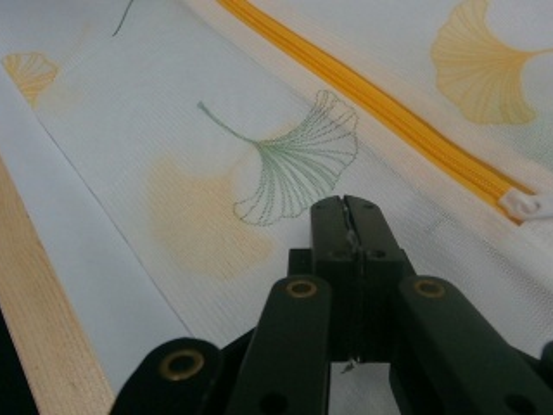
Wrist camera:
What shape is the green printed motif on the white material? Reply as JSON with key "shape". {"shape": "fan-shaped leaf"}
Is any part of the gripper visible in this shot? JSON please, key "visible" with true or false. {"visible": true}
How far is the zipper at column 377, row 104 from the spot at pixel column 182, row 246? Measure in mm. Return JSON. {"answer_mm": 80}
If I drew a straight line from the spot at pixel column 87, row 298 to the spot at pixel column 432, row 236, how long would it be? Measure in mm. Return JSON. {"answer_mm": 110}
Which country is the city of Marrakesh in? Morocco
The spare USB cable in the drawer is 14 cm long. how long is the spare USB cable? 14 cm
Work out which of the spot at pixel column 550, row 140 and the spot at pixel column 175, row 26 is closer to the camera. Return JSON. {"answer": "spot at pixel column 550, row 140"}
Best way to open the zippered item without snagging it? Hold the fabric, pull the slider gently
